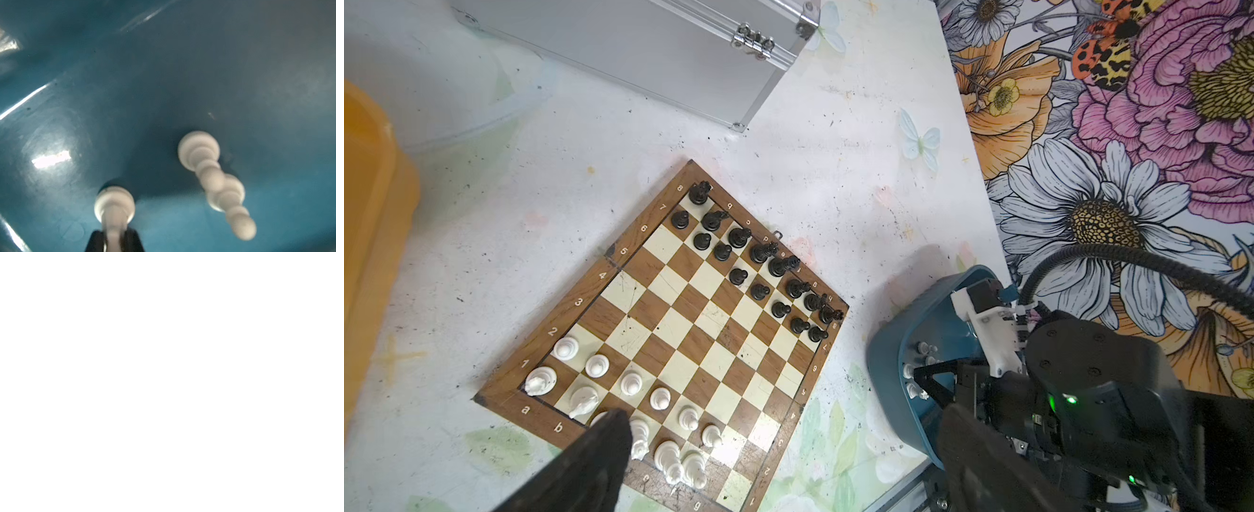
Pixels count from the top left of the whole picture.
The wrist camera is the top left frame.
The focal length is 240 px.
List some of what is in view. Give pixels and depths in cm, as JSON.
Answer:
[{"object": "blue tray", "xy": [300, 43], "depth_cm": 9.7}]

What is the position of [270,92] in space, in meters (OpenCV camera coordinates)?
(0.037, -0.013, 0.103)

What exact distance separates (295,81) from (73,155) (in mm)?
91

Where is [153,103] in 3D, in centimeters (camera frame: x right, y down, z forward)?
(-0.6, -0.8, 9.6)

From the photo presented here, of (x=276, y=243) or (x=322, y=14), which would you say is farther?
(x=276, y=243)

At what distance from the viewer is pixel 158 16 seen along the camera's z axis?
0.276 feet

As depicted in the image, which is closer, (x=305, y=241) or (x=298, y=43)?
(x=298, y=43)

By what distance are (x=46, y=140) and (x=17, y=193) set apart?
0.099ft

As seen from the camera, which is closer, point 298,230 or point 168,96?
point 168,96

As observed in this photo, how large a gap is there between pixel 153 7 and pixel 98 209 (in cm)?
8.0

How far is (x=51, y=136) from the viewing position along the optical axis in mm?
95

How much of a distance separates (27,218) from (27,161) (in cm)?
2.9

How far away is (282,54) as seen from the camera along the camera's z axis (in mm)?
98

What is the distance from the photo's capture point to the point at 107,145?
3.95 inches

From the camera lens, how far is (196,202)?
11.9 cm

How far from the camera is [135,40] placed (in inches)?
3.37

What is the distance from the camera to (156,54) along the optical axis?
0.292 feet

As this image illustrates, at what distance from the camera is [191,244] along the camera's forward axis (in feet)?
0.421
